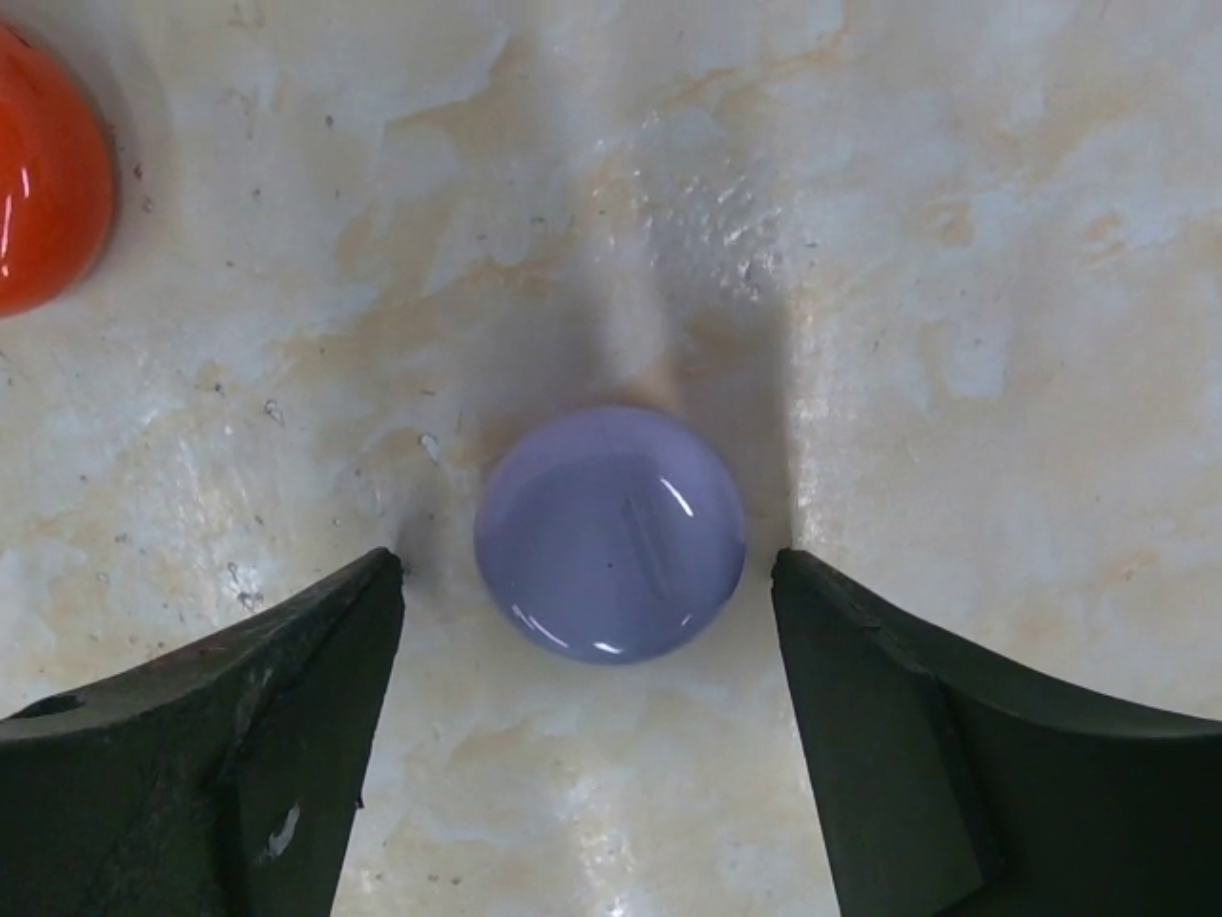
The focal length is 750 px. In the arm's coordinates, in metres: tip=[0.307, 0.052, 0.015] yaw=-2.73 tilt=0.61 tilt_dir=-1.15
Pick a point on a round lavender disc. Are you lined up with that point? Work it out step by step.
Round lavender disc: at (608, 524)
Spot straight below the gripper: (592, 566)
Offset right in the image ≈ 0.002 m
Offset up in the image ≈ 0.015 m
Image right, in the arm's axes = (cos(yaw), sin(yaw)) = (cos(-2.73), sin(-2.73)) = (-0.916, -0.400)
Image up, in the arm's axes = (-sin(yaw), cos(yaw)) = (0.400, -0.916)
Move = offset right × image right + offset up × image up = 0.002 × (-0.916, -0.400) + 0.015 × (0.400, -0.916) = (0.004, -0.015) m
Goal = tip + move = (0.307, 0.052) + (0.004, -0.015) = (0.311, 0.037) m
Distance to move = √(0.004² + (-0.015)²) = 0.016 m
Lined up (within 0.02 m)? 0.016 < 0.02, so yes
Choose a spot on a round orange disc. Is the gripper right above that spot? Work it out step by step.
Round orange disc: at (58, 176)
Spot straight below the gripper: (592, 566)
Offset right in the image ≈ -0.082 m
Offset up in the image ≈ 0.071 m
Image right, in the arm's axes = (cos(yaw), sin(yaw)) = (cos(-2.73), sin(-2.73)) = (-0.916, -0.400)
Image up, in the arm's axes = (-sin(yaw), cos(yaw)) = (0.400, -0.916)
Move = offset right × image right + offset up × image up = -0.082 × (-0.916, -0.400) + 0.071 × (0.400, -0.916) = (0.104, -0.032) m
Goal = tip + move = (0.307, 0.052) + (0.104, -0.032) = (0.411, 0.020) m
Distance to move = √(0.104² + (-0.032)²) = 0.109 m
Lined up (within 0.02 m)? 0.109 ≥ 0.02, so no
